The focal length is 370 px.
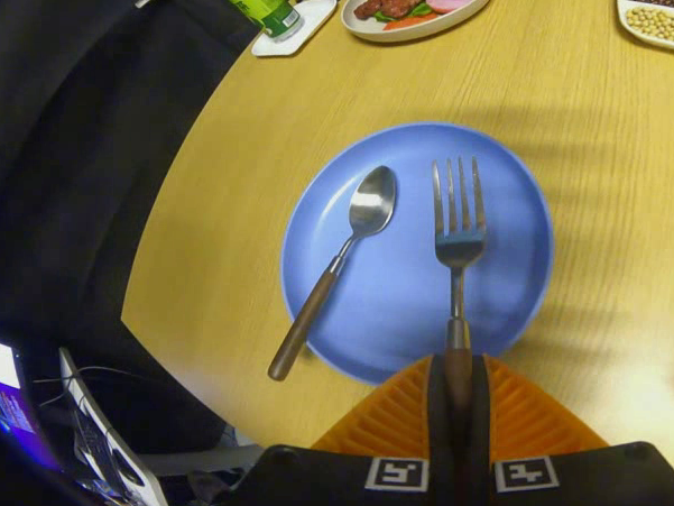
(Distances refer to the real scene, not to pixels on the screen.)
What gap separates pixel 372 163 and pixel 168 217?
356mm

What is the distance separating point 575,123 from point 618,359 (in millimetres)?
202

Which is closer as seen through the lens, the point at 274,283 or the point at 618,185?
the point at 618,185

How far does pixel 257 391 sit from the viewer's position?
0.33 m

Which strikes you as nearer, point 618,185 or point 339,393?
point 618,185

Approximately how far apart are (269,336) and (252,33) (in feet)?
3.12

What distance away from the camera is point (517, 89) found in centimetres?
25.5

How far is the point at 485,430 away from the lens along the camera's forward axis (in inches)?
3.30

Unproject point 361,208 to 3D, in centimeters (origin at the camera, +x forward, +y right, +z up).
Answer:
(29.0, 1.9, 4.0)

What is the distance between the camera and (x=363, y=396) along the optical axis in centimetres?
26.5

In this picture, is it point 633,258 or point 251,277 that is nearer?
point 633,258

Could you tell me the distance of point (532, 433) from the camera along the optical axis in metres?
0.08

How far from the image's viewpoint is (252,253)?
14.64 inches

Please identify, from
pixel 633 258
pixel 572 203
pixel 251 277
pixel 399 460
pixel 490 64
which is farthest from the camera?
pixel 251 277

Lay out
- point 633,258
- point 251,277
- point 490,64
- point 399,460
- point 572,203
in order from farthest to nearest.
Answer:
point 251,277 > point 490,64 > point 572,203 > point 633,258 > point 399,460

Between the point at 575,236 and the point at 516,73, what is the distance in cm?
18.3

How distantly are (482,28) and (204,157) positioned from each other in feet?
1.34

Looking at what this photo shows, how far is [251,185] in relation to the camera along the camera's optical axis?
0.41m

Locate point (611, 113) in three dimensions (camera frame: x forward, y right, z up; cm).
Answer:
(20.1, 20.0, 12.2)

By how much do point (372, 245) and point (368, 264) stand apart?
0.68 inches

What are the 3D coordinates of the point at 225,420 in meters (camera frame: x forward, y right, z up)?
(0.349, -0.137, -0.203)

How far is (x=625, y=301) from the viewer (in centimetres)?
17.3

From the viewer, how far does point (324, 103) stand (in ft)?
1.26
